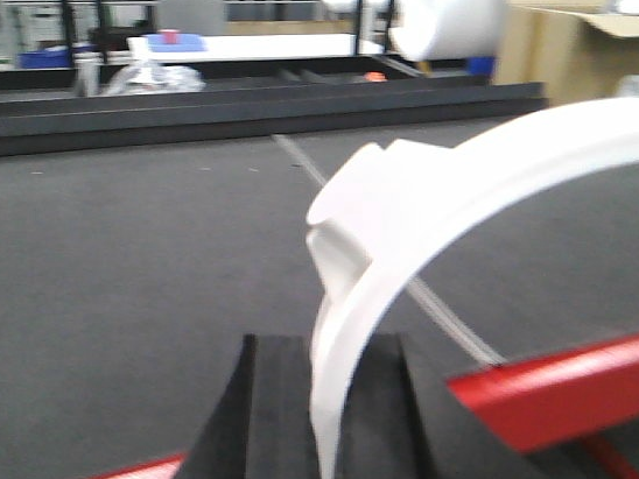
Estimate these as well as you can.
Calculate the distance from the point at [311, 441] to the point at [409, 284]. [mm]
689 mm
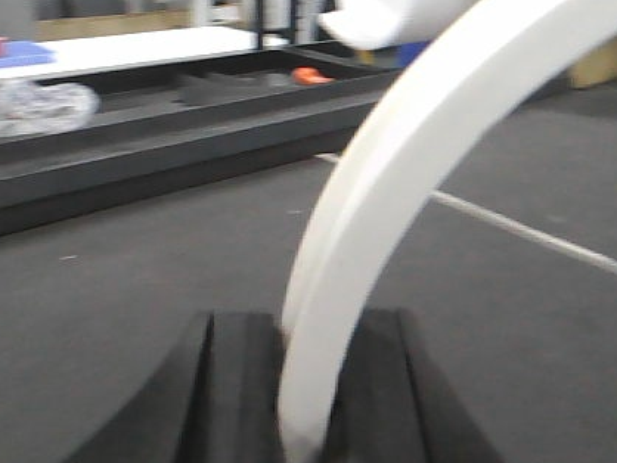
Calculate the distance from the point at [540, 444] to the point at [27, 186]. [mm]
656 mm
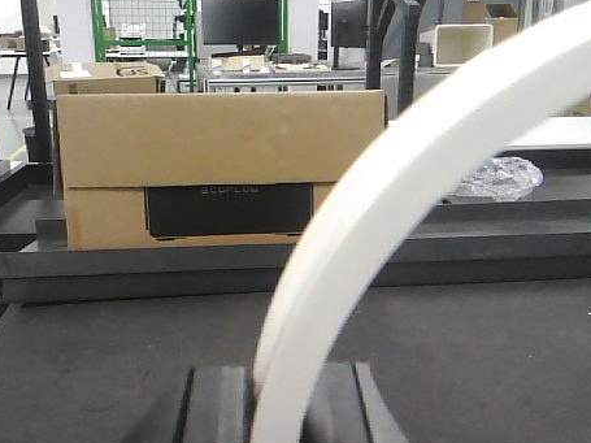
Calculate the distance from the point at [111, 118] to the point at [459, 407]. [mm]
579 mm
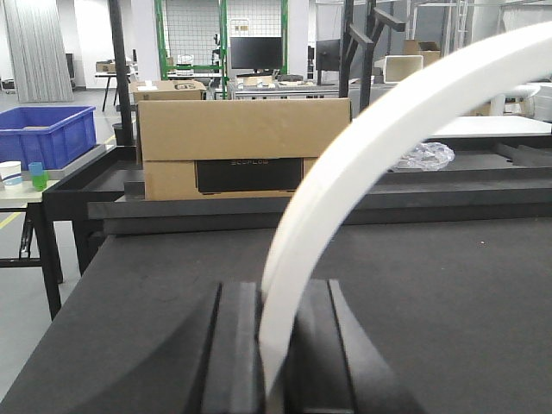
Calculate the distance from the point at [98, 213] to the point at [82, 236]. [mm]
585 mm
